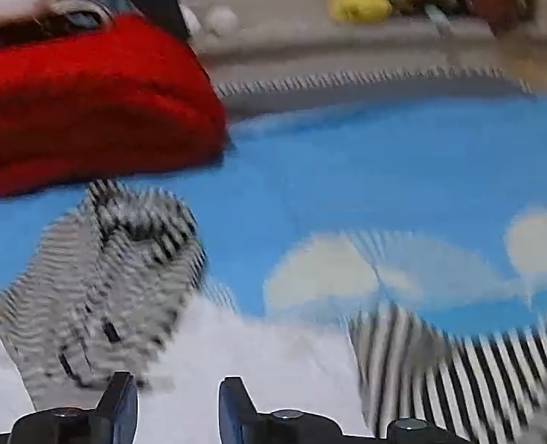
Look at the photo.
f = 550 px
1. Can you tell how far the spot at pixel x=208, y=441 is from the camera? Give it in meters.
around 0.405 m
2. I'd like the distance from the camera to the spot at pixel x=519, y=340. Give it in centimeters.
around 47.8 cm
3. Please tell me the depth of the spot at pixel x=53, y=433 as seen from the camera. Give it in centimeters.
around 8.1 cm
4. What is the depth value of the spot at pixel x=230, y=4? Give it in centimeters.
around 141.0 cm
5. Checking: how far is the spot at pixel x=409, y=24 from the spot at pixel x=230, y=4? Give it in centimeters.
around 47.7 cm
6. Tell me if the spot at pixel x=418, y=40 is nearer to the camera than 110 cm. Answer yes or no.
no
